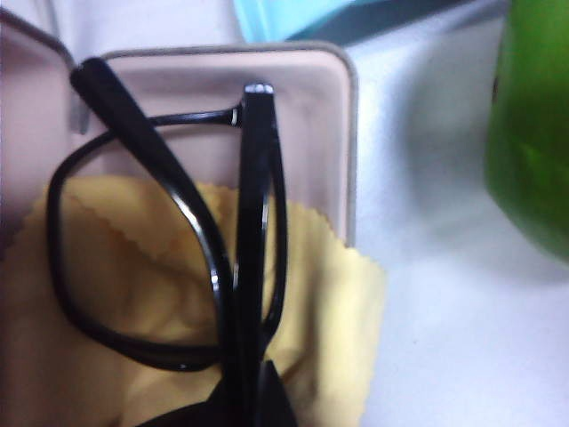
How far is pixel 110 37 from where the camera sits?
108mm

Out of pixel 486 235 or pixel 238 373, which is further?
pixel 486 235

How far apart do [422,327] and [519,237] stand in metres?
0.039

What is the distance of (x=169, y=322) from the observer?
0.118m

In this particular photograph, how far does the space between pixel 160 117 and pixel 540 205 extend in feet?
0.306

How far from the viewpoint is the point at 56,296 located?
11.6 centimetres

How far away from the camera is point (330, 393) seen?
107 millimetres

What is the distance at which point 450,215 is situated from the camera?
11.8cm

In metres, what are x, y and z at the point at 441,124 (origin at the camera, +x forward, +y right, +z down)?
(0.115, 0.043, -0.025)

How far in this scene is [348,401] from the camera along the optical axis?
0.109m

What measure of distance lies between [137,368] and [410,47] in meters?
0.121

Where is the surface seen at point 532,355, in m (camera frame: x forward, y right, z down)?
(0.123, 0.074, 0.043)

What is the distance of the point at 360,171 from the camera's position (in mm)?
115

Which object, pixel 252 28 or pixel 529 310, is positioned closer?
pixel 252 28

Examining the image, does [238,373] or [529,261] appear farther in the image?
[529,261]

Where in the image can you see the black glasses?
(62, 268)

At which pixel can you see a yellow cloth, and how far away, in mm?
(347,311), 109 mm

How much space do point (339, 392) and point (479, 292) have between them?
0.167 feet

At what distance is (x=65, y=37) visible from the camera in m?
0.108
